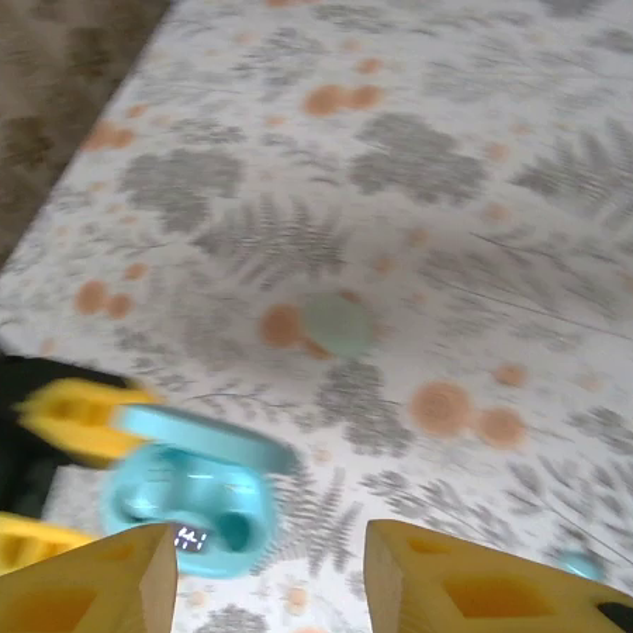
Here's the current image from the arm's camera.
Prompt: If you read the photo like a line of Hebrew text, does the charging case at x=196, y=477 come after or before the middle?
Options: after | before
Response: after

Prompt: Which side of centre would the charging case at x=196, y=477 appear on in a copy of this photo wrongly mirrored left-to-right once, left or right?
Options: left | right
Response: right

